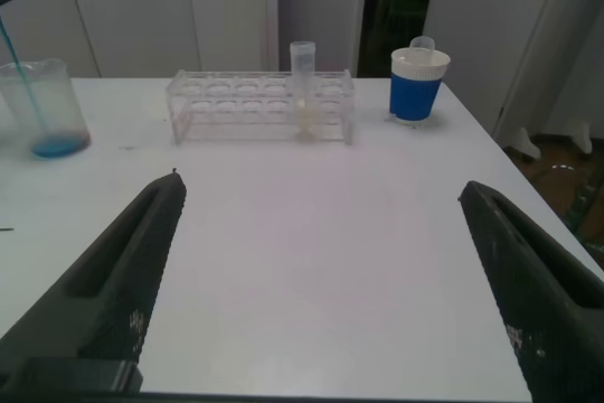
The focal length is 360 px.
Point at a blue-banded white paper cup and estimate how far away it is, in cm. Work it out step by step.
Position in the image: (421, 63)
Opposite edges: (418, 122), (421, 48)
Size in the image = sqrt((421 - 418)^2 + (122 - 48)^2) = 74 px
Physical size ≈ 9.9 cm
Depth = focal length * physical size / size in the image = 360 * 9.9 / 74 = 48.2 cm
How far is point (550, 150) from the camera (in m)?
1.76
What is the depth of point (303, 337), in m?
0.27
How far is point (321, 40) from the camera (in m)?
1.22
